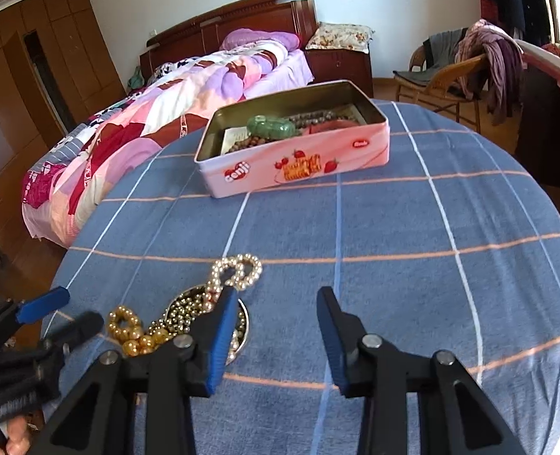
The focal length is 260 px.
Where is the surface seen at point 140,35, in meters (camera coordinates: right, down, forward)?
(-1.692, -2.366, 2.095)

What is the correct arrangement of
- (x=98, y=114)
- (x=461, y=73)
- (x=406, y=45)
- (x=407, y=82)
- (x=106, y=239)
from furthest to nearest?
(x=406, y=45)
(x=98, y=114)
(x=407, y=82)
(x=461, y=73)
(x=106, y=239)

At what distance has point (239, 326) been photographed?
0.15 m

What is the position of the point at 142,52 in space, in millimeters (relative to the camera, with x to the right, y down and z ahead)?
(-1700, -2200, 2280)

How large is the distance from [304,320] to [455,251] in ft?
0.40

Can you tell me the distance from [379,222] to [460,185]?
0.10 meters

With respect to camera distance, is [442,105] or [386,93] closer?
[442,105]

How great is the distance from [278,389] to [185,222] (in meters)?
0.18

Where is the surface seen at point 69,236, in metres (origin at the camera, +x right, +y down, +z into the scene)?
(-0.760, 0.032, 0.684)

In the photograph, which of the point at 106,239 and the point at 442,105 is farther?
the point at 442,105

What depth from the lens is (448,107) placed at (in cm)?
113.1

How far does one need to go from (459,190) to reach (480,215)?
0.04 m

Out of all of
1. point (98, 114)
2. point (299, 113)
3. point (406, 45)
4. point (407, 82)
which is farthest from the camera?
point (406, 45)

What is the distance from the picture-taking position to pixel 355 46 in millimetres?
1538

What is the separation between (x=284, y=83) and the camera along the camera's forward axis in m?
1.38

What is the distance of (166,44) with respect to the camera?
2043mm

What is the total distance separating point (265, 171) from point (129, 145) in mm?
560

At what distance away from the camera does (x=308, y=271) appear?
7.03 inches

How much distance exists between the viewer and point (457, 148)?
0.23 metres

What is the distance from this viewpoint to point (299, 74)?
5.206ft

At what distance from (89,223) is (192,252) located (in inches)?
8.08

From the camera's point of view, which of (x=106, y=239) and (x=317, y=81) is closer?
(x=106, y=239)

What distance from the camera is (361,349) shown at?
73 millimetres
